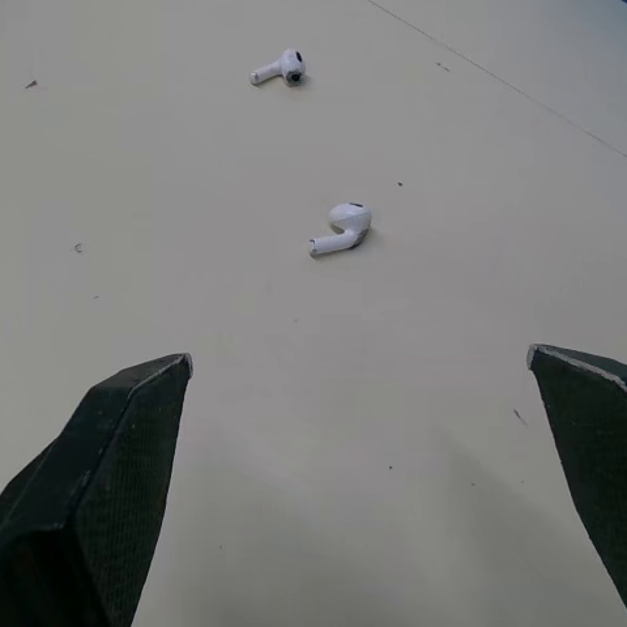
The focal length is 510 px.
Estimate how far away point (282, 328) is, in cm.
17.7
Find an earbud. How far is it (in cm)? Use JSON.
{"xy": [350, 218], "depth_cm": 19.3}
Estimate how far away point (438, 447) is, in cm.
14.9
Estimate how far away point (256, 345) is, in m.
0.170
